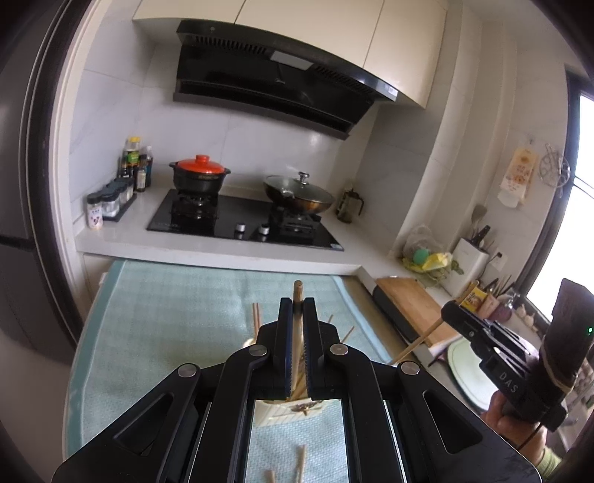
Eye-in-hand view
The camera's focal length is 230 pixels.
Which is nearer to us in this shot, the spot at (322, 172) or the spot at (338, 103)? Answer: The spot at (338, 103)
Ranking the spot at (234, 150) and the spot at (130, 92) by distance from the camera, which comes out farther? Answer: The spot at (234, 150)
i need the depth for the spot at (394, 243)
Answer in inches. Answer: Approx. 39 inches
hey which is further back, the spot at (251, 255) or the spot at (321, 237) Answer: The spot at (321, 237)
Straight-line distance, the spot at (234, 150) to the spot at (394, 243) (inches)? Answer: Approx. 35 inches
